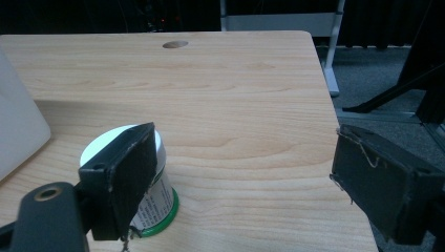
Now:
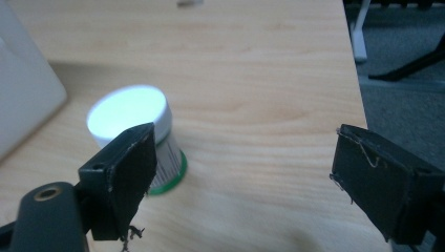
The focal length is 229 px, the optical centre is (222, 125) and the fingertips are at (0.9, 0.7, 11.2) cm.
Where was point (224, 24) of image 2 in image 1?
[208, 64]
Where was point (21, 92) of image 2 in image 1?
[3, 132]
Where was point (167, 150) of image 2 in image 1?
[160, 187]
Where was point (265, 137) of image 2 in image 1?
[254, 170]
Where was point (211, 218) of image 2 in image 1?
out of view
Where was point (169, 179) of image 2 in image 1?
[161, 217]
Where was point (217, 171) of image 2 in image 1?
[210, 207]
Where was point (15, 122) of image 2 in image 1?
out of view
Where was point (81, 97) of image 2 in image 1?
[65, 136]
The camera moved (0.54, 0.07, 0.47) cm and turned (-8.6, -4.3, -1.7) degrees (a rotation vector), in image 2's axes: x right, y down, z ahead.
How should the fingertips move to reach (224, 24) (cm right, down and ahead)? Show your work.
In image 1: (208, 64)
Lens distortion: small
Without the rotation = (208, 64) rotated by (8.6, 4.3, 1.7) degrees = (227, 25)
Parallax in x = 227 − 224 = 3 px, too small to triangulate
Estimated depth ≈ 32.1 cm
Right of the camera = (x − centre x) × depth ÷ focal length = (224 − 222) × 32.1 ÷ 229 = 0.3 cm
Down from the camera = (y − centre y) × depth ÷ focal length = (24 − 125) × 32.1 ÷ 229 = -14.2 cm
Offset = (right, down, depth) − fingertips = (0.3, -14.2, 32.1) − (0.9, 0.7, 11.2) = (-0.6, -14.9, 20.9) cm
Between the fingers? no
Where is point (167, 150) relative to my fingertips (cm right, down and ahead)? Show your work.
In image 1: (160, 187)
Lens distortion: small
Without the rotation = (160, 187) rotated by (8.6, 4.3, 1.7) degrees = (178, 149)
Parallax in x = 178 − 167 = 11 px
Pixels from centre = 178 − 222 = -44 px
Depth = (focal length × move right − pixels from centre × move ahead) ÷ parallax = (229 × 0.54 − (-44) × 0.47) ÷ 11 = (123.66 − (-20.68)) ÷ 11 = 144.34 ÷ 11 = 13.1 cm
Right of the camera = (x − centre x) × depth ÷ focal length = (167 − 222) × 13.1 ÷ 229 = -3.1 cm
Down from the camera = (y − centre y) × depth ÷ focal length = (150 − 125) × 13.1 ÷ 229 = 1.4 cm
Offset = (right, down, depth) − fingertips = (-3.1, 1.4, 13.1) − (0.9, 0.7, 11.2) = (-4.0, 0.7, 1.9) cm
Between the fingers? no
